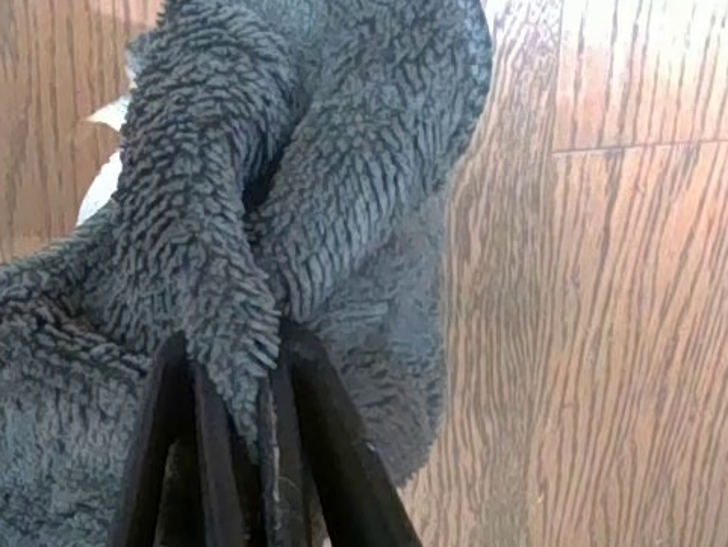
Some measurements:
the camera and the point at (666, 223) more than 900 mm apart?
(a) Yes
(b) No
b

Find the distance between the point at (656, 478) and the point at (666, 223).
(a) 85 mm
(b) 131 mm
b

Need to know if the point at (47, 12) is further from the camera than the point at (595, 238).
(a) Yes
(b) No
b

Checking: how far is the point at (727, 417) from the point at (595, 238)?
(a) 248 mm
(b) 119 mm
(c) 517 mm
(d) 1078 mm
b

